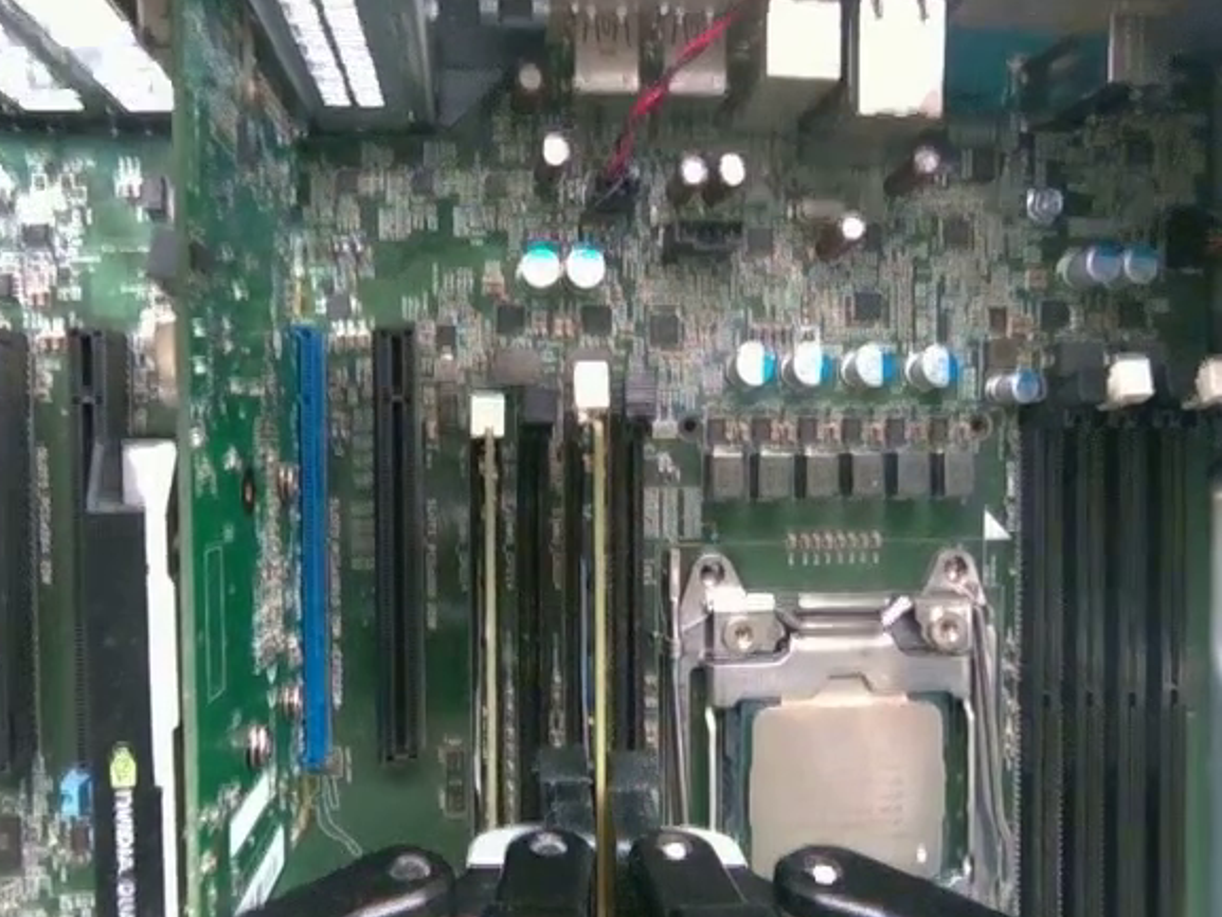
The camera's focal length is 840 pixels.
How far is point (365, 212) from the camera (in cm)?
17.9
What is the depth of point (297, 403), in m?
0.168
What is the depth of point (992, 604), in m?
0.190
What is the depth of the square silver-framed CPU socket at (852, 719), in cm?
19.1
